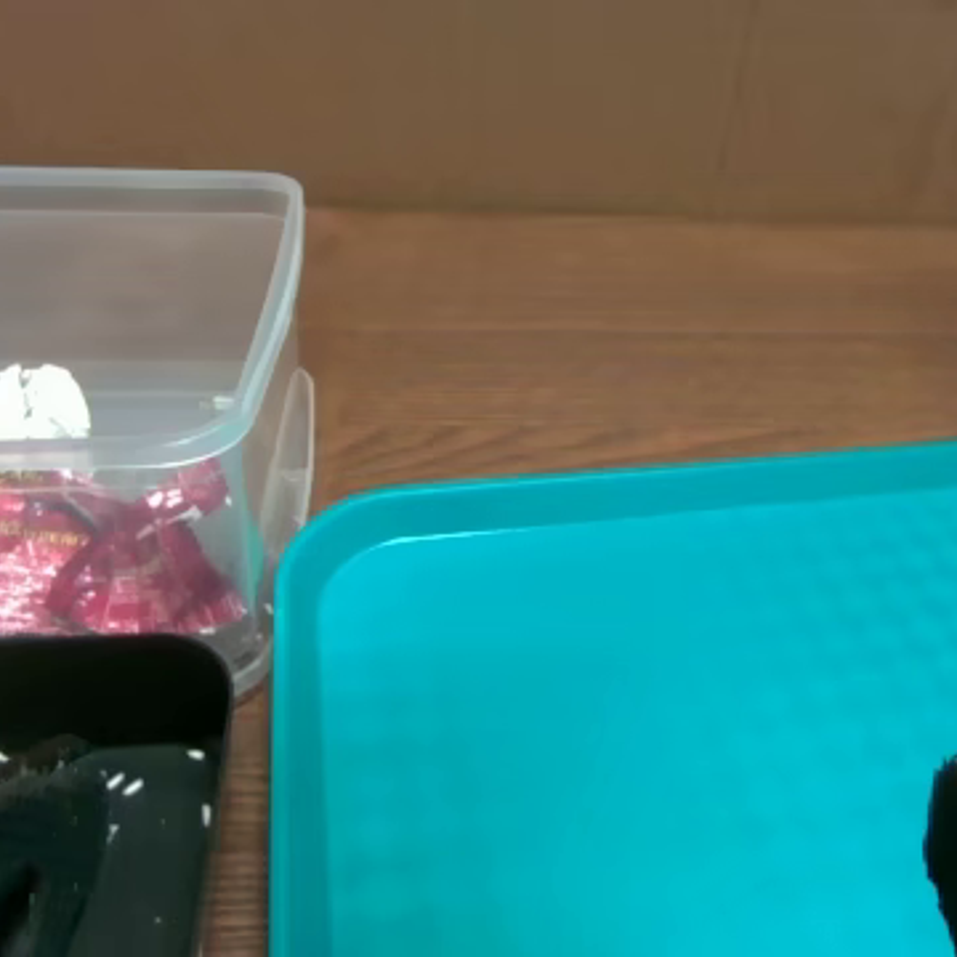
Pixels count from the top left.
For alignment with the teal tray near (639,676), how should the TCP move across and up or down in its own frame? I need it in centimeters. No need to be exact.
Move the gripper 4cm right and 12cm down.
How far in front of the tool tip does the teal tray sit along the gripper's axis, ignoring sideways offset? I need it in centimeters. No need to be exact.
Approx. 16cm.
